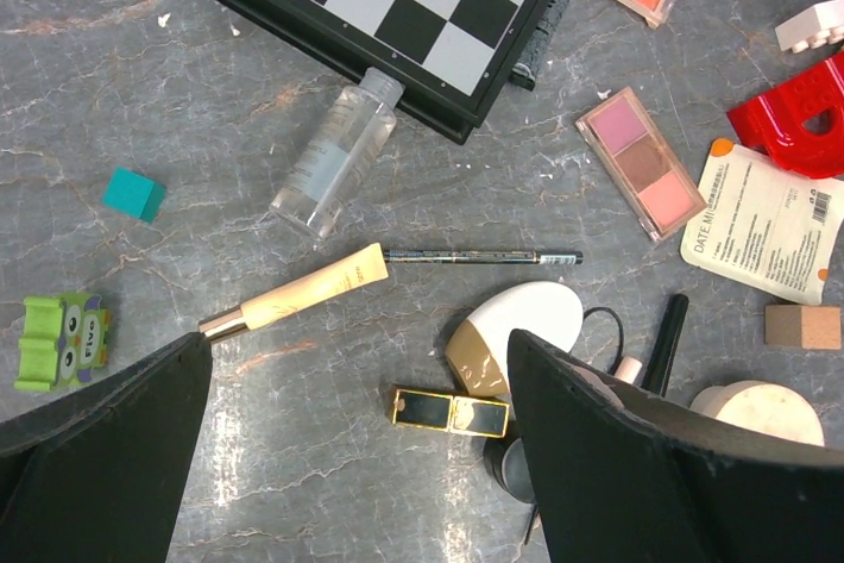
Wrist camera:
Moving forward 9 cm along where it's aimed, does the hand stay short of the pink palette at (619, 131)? Yes.
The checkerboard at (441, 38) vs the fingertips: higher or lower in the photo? Higher.
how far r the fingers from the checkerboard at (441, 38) 25.0 cm.
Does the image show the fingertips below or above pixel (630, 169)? Below.
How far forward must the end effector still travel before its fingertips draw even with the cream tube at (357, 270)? 13.5 cm.
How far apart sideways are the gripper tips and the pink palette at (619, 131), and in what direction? Right by 18.7 cm.
